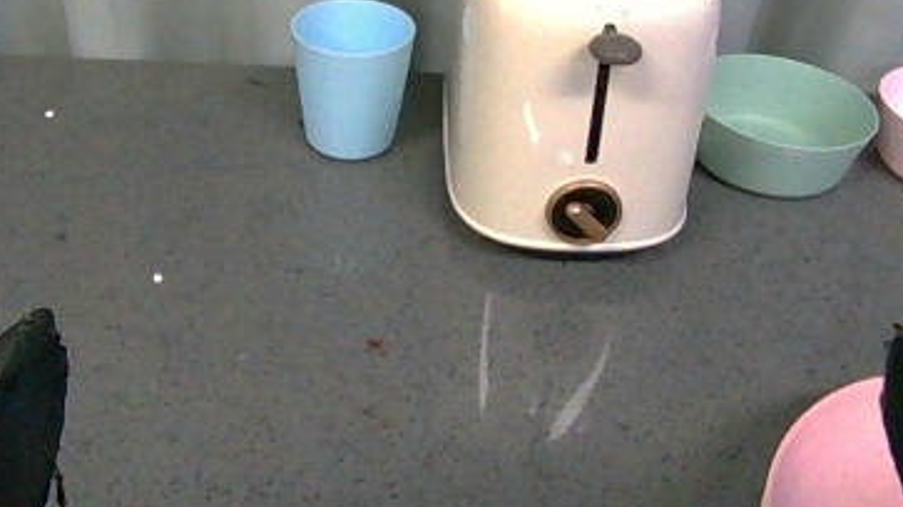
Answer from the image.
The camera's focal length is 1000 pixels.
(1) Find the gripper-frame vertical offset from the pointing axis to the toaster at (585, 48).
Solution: Down: 13.4 cm
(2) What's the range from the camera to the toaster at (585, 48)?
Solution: 48.4 cm
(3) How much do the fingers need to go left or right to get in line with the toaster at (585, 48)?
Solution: Right: 9.1 cm
